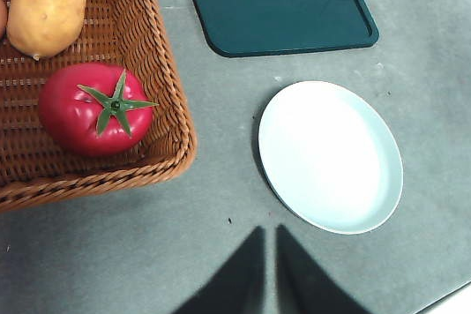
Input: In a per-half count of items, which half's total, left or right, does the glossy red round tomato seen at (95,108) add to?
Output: left
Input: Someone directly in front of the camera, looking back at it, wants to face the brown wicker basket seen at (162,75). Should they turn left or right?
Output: right
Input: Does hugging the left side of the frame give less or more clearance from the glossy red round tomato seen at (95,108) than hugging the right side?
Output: less
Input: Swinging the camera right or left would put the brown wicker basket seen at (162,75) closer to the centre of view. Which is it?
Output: left
